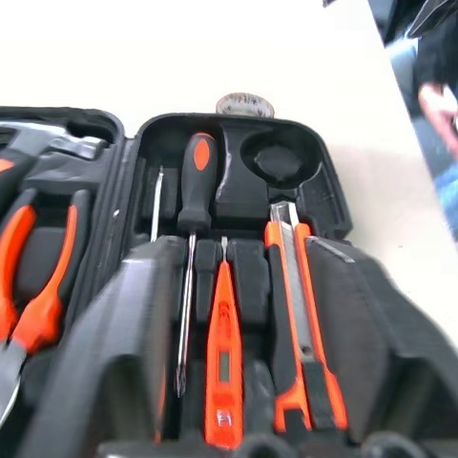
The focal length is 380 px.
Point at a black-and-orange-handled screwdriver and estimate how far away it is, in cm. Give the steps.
Location: (223, 366)
Edge pixels: (207, 343), (241, 343)
Size in the image = 241 - 207 = 34 px
Physical size ≈ 1.8 cm
Distance = focal length * physical size / size in the image = 380 * 1.8 / 34 = 20.1 cm
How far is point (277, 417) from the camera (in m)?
0.18
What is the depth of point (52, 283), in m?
0.20
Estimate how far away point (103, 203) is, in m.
0.24
